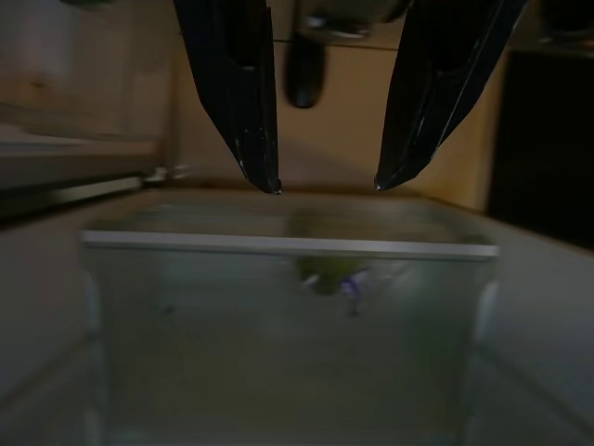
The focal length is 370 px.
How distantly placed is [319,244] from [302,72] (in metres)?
0.378

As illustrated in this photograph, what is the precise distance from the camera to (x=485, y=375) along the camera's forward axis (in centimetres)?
43.0

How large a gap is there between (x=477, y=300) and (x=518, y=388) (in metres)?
0.102

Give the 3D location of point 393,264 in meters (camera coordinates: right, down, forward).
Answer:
(0.117, 0.041, 0.441)

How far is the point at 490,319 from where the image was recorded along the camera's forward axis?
1.402 ft

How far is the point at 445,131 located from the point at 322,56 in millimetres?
630

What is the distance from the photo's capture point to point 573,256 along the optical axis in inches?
12.47

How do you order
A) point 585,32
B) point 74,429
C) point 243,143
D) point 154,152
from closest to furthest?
1. point 243,143
2. point 585,32
3. point 74,429
4. point 154,152

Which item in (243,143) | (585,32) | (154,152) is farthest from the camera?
(154,152)

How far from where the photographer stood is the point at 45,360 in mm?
331

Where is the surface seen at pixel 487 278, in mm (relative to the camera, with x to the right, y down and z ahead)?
(227, 57, 430)

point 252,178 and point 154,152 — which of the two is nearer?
point 252,178

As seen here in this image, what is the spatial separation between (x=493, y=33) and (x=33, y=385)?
39.9 cm

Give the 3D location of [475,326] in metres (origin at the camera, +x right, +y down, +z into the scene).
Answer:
(0.218, 0.117, 0.442)

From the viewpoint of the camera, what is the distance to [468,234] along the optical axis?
0.468m

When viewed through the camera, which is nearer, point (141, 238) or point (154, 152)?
point (141, 238)

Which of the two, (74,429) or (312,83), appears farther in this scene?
(312,83)

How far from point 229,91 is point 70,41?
1.024 feet

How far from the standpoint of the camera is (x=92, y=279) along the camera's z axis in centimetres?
40.5

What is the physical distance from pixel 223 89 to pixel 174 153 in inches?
25.96

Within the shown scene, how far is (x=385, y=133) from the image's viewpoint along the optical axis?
4.00 inches

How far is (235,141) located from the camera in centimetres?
8.2

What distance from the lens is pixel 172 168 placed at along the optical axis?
68.7 centimetres
